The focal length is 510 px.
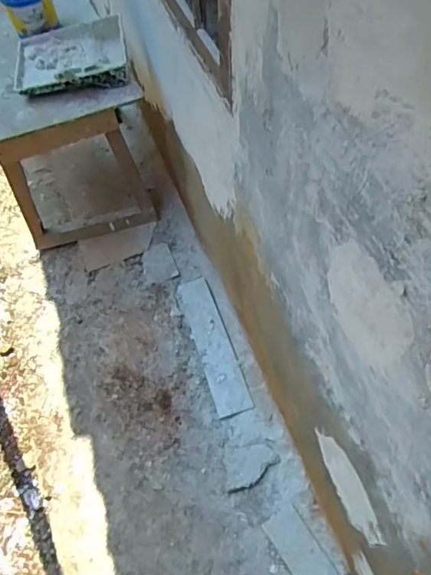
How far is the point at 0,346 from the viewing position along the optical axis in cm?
178.3

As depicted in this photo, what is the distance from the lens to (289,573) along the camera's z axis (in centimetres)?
131.3

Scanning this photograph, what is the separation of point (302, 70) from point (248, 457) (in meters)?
1.100

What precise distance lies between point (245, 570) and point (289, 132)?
44.01 inches

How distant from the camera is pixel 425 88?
475 mm

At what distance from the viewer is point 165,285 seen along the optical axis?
1766 millimetres

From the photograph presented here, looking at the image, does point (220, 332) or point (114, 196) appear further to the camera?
point (114, 196)

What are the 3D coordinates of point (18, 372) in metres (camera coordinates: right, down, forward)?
(-0.654, 0.284, 1.689)

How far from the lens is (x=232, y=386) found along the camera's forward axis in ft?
5.164

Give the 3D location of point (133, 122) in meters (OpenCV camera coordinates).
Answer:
(-0.356, -0.715, 2.193)

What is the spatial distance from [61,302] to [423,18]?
5.095 feet

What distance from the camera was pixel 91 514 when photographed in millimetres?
1424

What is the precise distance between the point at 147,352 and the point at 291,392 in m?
0.549

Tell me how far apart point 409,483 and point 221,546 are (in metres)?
0.763

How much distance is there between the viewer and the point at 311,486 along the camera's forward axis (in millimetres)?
1380

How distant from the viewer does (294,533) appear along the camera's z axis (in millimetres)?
1356

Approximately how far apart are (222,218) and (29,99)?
2.461ft

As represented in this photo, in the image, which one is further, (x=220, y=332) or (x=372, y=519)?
(x=220, y=332)

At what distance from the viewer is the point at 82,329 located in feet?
5.630

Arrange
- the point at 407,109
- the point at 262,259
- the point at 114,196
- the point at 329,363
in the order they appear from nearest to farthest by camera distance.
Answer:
the point at 407,109 → the point at 329,363 → the point at 262,259 → the point at 114,196

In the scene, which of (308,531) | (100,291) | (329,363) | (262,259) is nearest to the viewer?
(329,363)

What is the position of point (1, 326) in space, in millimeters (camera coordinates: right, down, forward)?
(-765, 140, 1815)

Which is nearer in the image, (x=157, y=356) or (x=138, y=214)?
(x=157, y=356)
